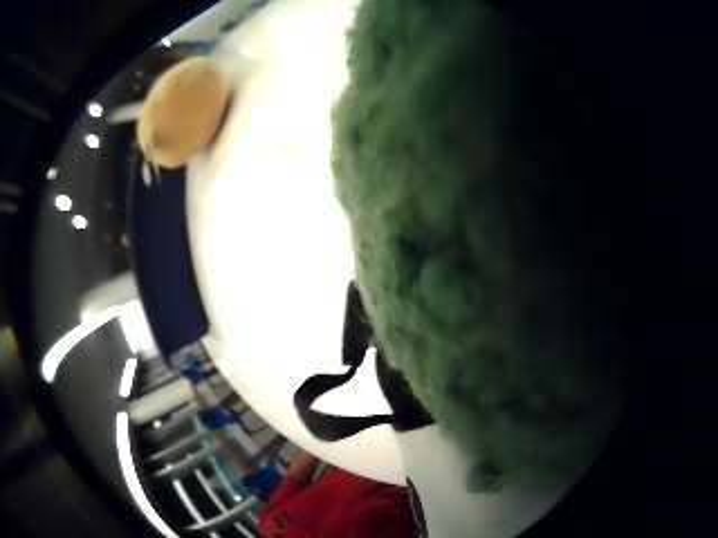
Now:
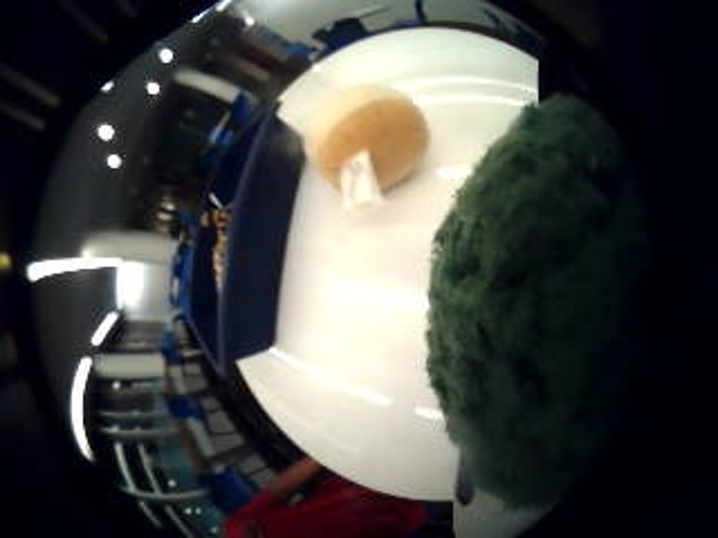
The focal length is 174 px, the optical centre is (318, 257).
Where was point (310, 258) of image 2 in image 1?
[198, 237]
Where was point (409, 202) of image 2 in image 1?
[230, 141]
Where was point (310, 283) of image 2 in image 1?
[203, 260]
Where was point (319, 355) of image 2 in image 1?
[228, 330]
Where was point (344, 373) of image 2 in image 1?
[245, 344]
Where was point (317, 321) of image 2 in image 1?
[215, 296]
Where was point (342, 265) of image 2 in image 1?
[209, 233]
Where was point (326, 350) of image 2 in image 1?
[229, 324]
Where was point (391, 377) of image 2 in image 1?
[270, 345]
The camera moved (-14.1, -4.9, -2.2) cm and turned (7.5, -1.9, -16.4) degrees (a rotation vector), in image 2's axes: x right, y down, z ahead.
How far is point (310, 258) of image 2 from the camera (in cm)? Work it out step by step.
Match in image 1: (198, 237)
Lens distortion: too large to triangulate
Depth ≈ 24.8 cm
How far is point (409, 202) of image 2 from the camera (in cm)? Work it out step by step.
Match in image 1: (230, 141)
Lens distortion: too large to triangulate
Depth ≈ 16.7 cm
